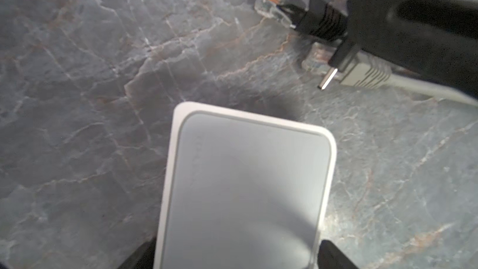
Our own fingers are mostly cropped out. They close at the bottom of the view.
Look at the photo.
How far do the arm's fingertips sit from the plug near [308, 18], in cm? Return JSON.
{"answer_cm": 10.8}
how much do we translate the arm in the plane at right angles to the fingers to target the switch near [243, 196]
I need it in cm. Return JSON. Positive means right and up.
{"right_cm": 0.5, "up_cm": 3.3}
